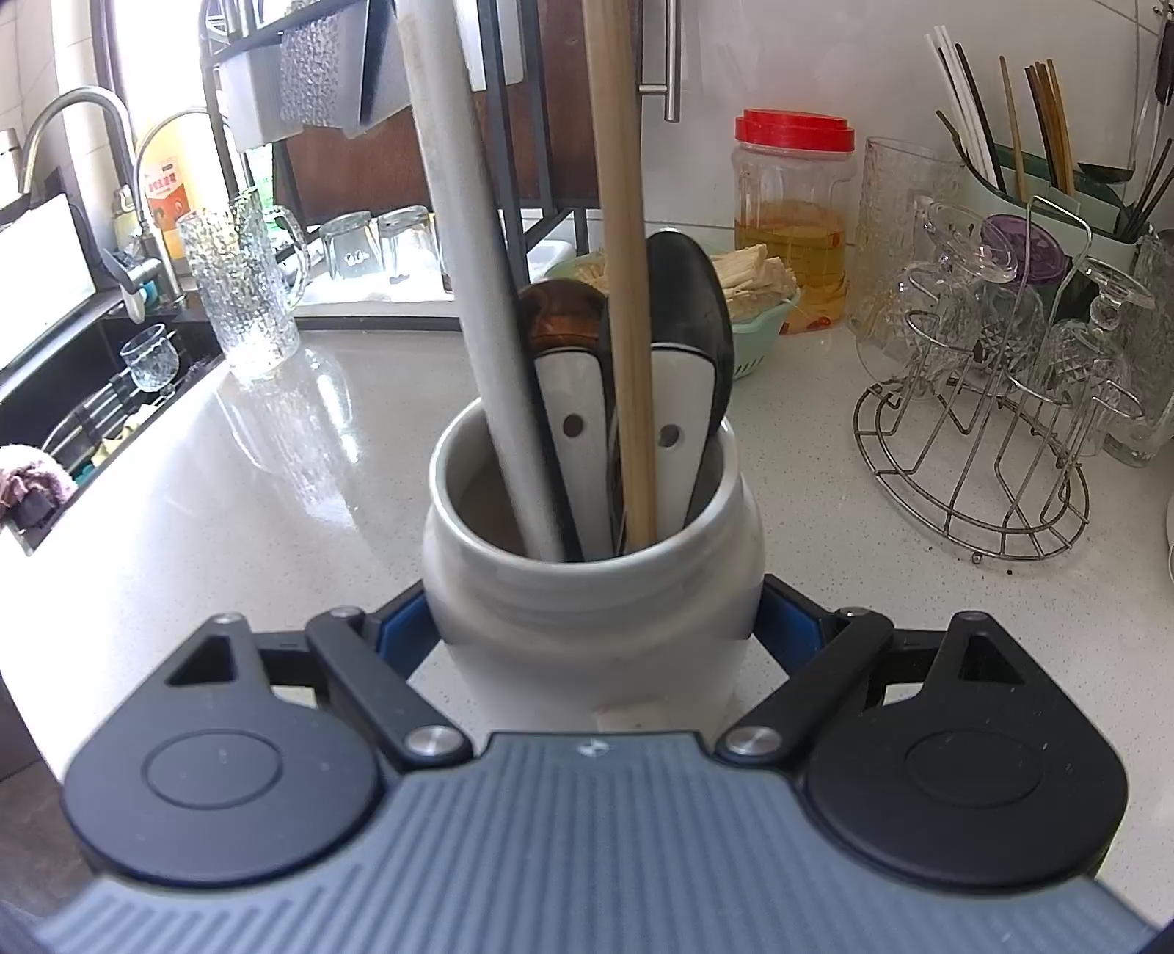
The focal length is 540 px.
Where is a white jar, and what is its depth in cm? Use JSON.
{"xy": [637, 641], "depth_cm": 9.2}
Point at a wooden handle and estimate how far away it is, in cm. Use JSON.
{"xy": [1021, 187], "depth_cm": 27.7}
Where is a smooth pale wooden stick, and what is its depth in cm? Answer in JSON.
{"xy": [629, 349], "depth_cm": 9.1}
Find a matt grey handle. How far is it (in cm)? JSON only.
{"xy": [670, 87], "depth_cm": 34.6}
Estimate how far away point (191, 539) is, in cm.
26.8
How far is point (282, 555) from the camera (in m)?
0.258
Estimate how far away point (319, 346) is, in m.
0.440
